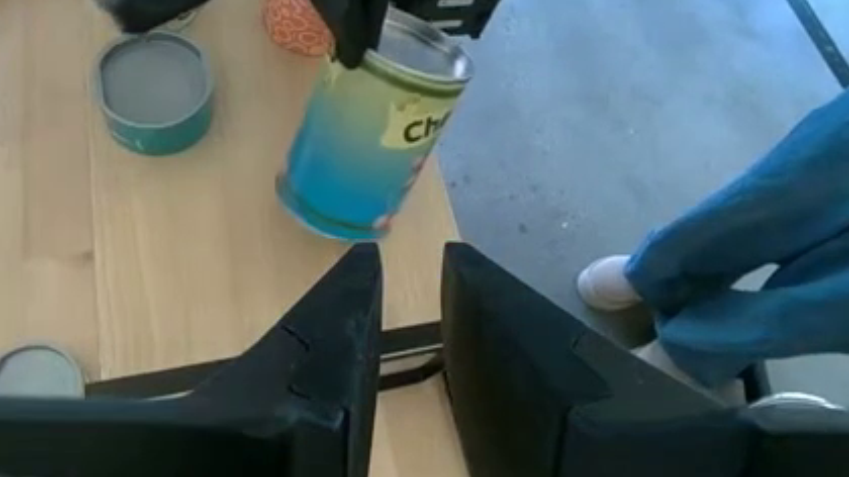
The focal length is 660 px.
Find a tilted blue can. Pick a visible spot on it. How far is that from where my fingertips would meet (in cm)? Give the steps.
Where the fingertips would meet: pixel (405, 270), depth ~ 11.0 cm
Tilted blue can: pixel (370, 150), depth ~ 30.4 cm
Ahead = object depth - fingertip depth = 30.4 - 11.0 = 19.4 cm
Right of the fingertips ~ 0.2 cm
Down from the fingertips ~ -2.2 cm
Straight-line distance = sqrt(ahead**2 + right**2 + down**2) = sqrt(19.4**2 + 0.2**2 + (-2.2)**2) = 19.5 cm
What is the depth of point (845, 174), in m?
0.794
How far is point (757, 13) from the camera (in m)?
1.813
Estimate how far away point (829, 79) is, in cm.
172.1
